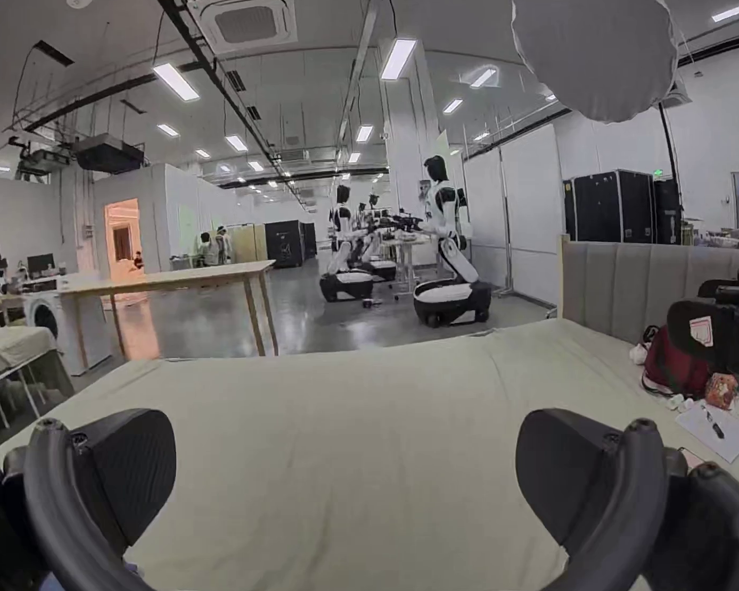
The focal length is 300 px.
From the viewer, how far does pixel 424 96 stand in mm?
5434

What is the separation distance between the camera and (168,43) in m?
3.188

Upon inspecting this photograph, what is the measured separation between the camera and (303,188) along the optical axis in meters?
8.026

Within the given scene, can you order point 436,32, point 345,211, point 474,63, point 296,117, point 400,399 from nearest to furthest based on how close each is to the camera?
1. point 400,399
2. point 345,211
3. point 436,32
4. point 474,63
5. point 296,117

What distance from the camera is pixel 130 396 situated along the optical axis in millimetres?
779

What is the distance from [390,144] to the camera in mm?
5806

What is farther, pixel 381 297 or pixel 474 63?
pixel 474 63

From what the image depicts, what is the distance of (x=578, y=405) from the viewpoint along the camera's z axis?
0.620 m

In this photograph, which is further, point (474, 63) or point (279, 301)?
point (474, 63)

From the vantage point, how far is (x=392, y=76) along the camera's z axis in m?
4.049

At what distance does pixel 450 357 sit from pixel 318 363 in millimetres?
472

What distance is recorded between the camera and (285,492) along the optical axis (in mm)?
475

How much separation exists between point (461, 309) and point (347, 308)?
1.582 m

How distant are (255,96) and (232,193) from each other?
2800 millimetres

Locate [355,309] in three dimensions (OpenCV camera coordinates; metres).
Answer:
(-0.167, 0.174, 3.622)

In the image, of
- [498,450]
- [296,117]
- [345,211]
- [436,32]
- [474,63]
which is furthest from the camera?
[296,117]

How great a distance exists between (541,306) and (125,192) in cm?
853.8

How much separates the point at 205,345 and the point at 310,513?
9.352 ft

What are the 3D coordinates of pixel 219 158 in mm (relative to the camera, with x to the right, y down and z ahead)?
(-4349, -3938, 7421)

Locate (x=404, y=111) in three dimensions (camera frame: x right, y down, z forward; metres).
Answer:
(0.806, -3.834, 5.538)

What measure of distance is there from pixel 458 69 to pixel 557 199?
20.297 ft

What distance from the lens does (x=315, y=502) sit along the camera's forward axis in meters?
0.455

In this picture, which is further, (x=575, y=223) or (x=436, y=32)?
(x=436, y=32)
